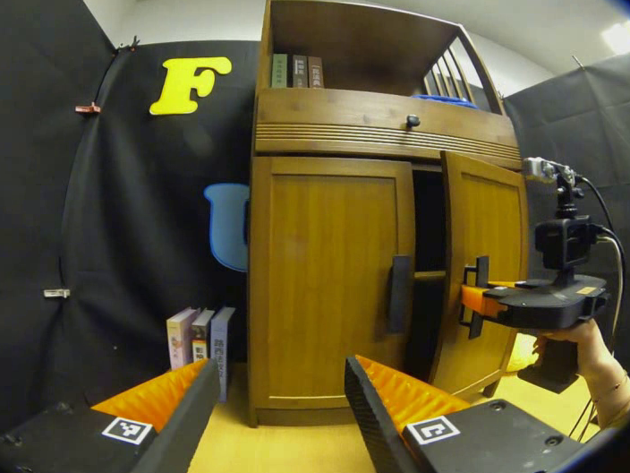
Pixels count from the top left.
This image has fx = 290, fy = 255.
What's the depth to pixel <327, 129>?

around 464 millimetres

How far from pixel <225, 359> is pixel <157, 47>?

around 1371 millimetres

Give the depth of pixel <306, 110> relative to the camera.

around 466 millimetres

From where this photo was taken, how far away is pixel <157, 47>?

around 844 millimetres

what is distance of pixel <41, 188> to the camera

around 537 millimetres

